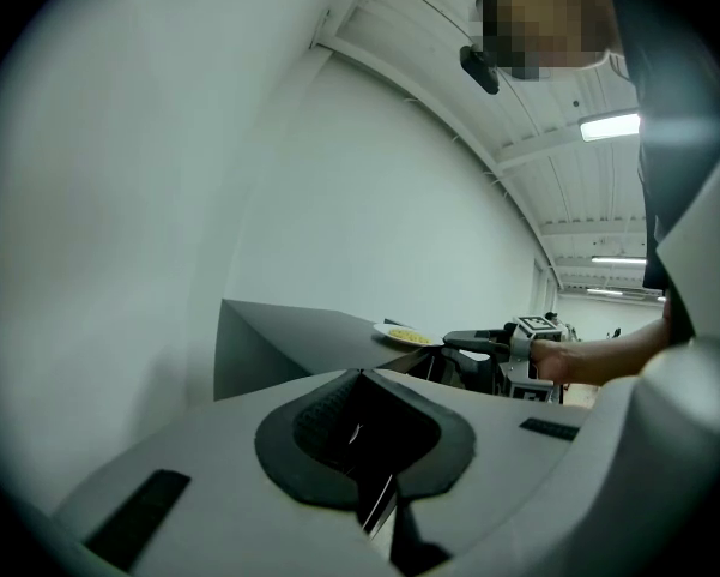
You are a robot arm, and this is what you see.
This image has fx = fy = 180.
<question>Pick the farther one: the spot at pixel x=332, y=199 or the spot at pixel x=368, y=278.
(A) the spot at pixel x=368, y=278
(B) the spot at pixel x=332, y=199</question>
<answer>A</answer>
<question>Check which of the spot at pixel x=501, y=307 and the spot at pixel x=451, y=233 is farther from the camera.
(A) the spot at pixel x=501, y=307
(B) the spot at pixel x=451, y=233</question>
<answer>A</answer>
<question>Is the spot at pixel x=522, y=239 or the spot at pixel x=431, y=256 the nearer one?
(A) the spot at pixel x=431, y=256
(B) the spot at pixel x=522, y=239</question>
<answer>A</answer>
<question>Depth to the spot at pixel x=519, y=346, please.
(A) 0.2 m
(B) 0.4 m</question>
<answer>A</answer>
